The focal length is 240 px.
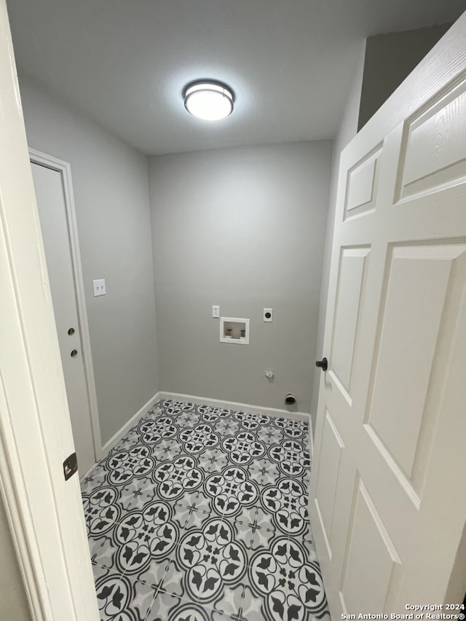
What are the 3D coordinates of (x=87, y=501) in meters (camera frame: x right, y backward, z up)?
(-0.93, -1.52, -1.21)

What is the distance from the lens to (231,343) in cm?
230

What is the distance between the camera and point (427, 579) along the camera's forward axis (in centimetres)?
51

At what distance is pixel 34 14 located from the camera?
2.89 ft

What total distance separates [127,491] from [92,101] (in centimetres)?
242

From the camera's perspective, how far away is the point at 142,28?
93cm

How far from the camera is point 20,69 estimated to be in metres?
1.14

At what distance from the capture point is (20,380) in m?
0.45

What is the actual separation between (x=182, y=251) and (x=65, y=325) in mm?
1118

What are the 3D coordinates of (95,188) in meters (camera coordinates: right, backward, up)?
(-0.94, -1.64, 0.83)

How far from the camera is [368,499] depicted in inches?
29.6

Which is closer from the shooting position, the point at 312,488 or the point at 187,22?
the point at 187,22

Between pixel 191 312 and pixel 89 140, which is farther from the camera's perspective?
pixel 191 312

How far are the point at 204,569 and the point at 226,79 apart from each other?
7.99ft

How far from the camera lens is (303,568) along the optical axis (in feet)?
3.87

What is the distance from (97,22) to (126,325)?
1696 mm

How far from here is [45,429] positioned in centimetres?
50

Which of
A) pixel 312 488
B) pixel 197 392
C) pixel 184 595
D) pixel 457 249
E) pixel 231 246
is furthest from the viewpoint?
pixel 197 392

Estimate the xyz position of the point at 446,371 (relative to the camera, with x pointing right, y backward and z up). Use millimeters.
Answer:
(440, -493, -126)

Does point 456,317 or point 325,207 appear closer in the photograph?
point 456,317

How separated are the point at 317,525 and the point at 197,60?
91.0 inches

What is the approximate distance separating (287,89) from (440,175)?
1172 millimetres

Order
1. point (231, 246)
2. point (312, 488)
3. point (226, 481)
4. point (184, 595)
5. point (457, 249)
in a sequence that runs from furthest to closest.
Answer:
point (231, 246) → point (226, 481) → point (312, 488) → point (184, 595) → point (457, 249)
